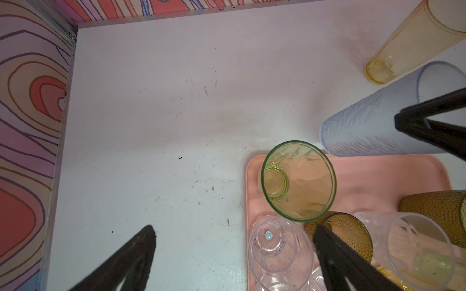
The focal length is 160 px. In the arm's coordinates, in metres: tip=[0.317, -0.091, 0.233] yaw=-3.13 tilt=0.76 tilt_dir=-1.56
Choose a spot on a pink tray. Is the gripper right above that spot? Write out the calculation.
Pink tray: at (374, 180)
Spot straight below the gripper: (233, 209)
Error right in the image ≈ 0.274 m
Error up in the image ≈ 0.046 m
Image right, in the arm's axes = (cos(yaw), sin(yaw)) = (cos(-3.13), sin(-3.13)) = (-1.000, -0.012)
Image up, in the arm's axes = (-sin(yaw), cos(yaw)) = (0.012, -1.000)
Move = error right × image right + error up × image up = 0.274 × (-1.000, -0.012) + 0.046 × (0.012, -1.000) = (-0.273, -0.049) m
New position = tip + move = (0.317, -0.091) + (-0.273, -0.049) = (0.044, -0.140) m
Length of the move = √((-0.273)² + (-0.049)²) = 0.277 m
Lined up (within 0.02 m)? 0.277 ≥ 0.02, so no
